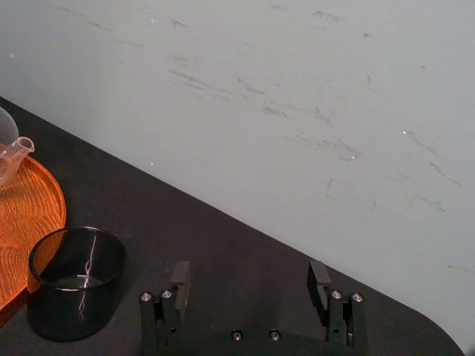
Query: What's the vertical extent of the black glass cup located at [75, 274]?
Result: I'd say 0.057 m.
